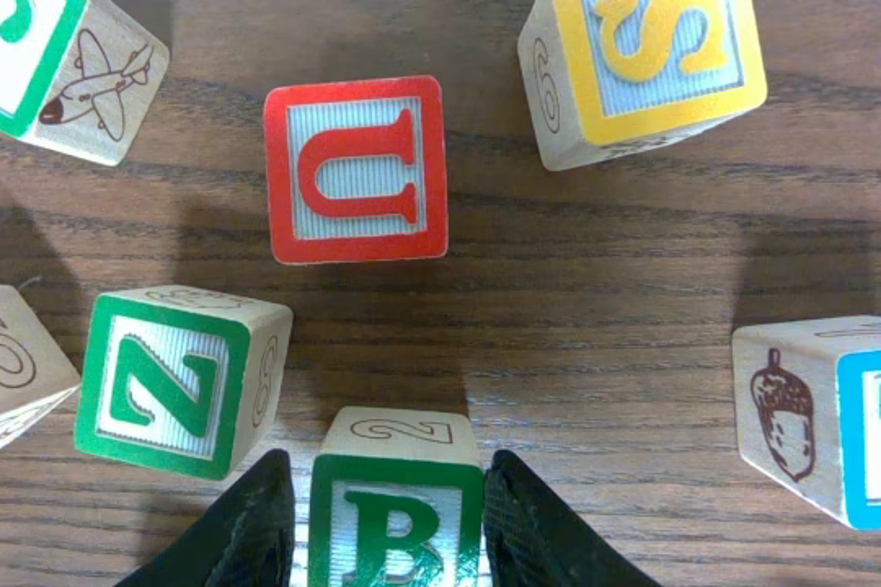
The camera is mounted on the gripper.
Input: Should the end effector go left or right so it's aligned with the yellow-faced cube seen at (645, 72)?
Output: Right!
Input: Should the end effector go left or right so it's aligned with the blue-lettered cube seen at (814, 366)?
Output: Right!
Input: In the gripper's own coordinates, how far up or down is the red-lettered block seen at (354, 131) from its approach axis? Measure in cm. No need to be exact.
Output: The up/down move of the end effector in its own frame that lines it up with the red-lettered block seen at (354, 131) is 6 centimetres up.
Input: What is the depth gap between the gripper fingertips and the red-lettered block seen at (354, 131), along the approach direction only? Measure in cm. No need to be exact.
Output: About 2 centimetres along the axis.
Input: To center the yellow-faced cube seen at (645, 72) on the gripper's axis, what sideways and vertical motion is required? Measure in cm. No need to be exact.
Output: The sideways and vertical offset from the gripper's axis to the yellow-faced cube seen at (645, 72) is 4 centimetres right and 7 centimetres up.
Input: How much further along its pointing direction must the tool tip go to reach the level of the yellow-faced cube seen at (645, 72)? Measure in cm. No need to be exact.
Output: The yellow-faced cube seen at (645, 72) is 2 centimetres ahead.
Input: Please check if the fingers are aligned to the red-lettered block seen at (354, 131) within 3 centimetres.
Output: Nope
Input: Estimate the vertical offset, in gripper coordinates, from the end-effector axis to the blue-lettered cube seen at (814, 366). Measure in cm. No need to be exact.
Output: The TCP, moving up or down in gripper coordinates to center on the blue-lettered cube seen at (814, 366), needs to go 2 centimetres up.
